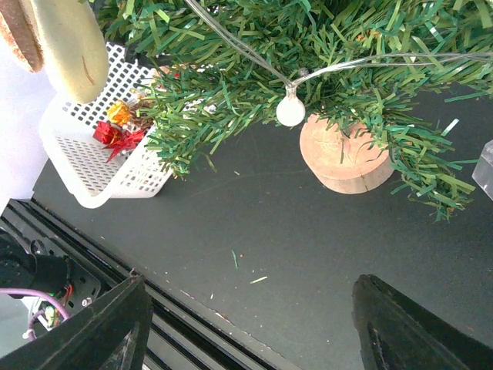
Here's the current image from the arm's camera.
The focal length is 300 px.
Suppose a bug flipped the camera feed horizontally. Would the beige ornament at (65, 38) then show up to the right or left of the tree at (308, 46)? right
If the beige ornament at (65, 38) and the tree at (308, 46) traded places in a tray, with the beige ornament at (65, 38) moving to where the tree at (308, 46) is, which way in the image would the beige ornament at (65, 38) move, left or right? right
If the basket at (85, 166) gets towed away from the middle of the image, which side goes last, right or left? right
